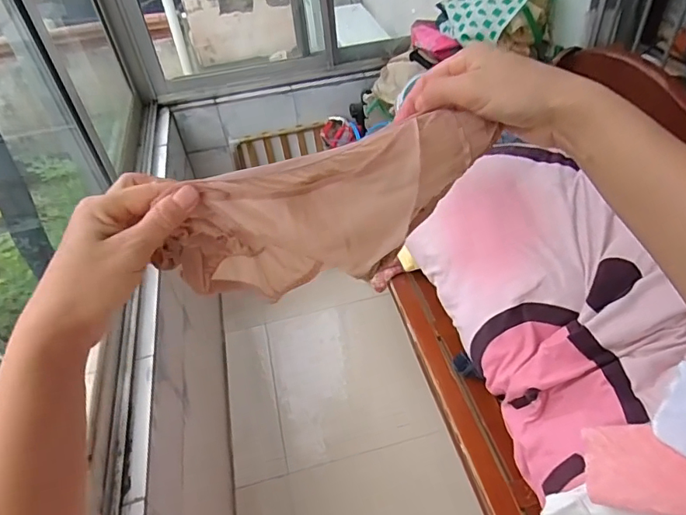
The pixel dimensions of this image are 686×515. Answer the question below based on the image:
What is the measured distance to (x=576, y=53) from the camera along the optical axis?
1.39m

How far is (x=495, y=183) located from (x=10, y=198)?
3.978 feet

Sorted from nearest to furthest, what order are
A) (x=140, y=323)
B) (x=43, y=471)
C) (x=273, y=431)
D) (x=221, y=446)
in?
1. (x=43, y=471)
2. (x=140, y=323)
3. (x=221, y=446)
4. (x=273, y=431)

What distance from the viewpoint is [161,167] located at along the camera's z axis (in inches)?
62.45

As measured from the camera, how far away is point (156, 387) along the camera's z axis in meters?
1.01

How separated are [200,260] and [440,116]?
0.21 m

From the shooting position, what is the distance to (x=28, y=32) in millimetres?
943

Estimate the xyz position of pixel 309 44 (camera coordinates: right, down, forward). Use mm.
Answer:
(-127, -813, 1859)

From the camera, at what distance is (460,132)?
13.89 inches

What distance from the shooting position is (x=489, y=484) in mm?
1065

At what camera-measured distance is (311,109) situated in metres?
1.93

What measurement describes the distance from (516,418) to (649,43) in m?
1.26

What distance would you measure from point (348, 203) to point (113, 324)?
805 millimetres

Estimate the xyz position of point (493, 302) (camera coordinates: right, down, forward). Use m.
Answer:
(0.331, 0.099, 1.054)

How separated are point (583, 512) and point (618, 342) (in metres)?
0.32

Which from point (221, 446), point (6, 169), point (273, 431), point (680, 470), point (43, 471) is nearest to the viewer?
point (43, 471)

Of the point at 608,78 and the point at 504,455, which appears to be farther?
the point at 608,78

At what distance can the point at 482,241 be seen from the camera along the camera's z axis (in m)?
1.09

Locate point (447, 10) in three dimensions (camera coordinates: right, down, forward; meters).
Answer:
(0.362, -0.852, 1.672)

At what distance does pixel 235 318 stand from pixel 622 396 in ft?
4.58

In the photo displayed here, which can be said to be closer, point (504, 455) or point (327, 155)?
point (327, 155)

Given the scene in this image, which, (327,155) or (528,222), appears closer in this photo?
(327,155)

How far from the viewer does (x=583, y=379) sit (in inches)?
36.21
